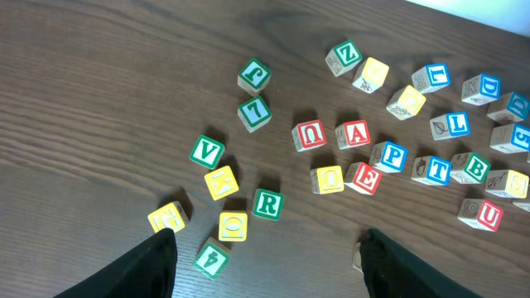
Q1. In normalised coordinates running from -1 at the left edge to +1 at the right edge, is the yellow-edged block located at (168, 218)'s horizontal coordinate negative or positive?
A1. Negative

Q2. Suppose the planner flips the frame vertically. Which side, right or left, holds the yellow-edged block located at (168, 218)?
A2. Left

